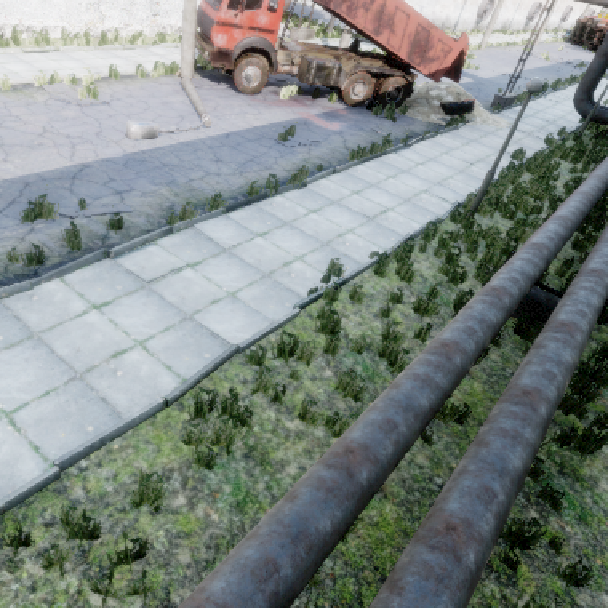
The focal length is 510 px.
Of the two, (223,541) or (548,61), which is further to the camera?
(548,61)

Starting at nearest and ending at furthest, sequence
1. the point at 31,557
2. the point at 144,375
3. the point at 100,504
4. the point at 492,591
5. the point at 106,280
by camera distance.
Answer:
the point at 31,557 < the point at 100,504 < the point at 492,591 < the point at 144,375 < the point at 106,280

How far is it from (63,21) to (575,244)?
1969cm

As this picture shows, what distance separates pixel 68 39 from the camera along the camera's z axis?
18045mm

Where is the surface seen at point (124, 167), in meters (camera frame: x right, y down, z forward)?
(-4.24, -3.21, 11.44)

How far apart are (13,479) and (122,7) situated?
22.1m

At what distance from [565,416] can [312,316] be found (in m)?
4.04

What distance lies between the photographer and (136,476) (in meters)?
5.49

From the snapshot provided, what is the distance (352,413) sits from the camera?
7.15 meters

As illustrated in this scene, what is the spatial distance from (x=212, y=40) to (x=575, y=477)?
16.1 m

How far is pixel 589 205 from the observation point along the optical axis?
12871 millimetres

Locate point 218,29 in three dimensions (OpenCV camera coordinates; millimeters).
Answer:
(-2914, -9155, 16617)

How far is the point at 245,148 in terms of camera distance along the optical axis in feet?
46.6

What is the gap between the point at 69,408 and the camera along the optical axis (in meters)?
5.91

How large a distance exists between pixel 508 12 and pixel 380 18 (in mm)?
49534

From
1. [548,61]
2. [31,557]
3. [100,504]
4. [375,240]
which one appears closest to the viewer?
[31,557]

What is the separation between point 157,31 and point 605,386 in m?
23.1

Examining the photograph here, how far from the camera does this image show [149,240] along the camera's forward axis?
920 cm

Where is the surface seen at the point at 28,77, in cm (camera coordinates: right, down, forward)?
(-863, -708, 1481)

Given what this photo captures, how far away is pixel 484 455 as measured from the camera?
17.8 feet

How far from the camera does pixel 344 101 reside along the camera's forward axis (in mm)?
20087

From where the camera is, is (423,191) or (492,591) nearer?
(492,591)

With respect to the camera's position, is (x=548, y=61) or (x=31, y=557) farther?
(x=548, y=61)
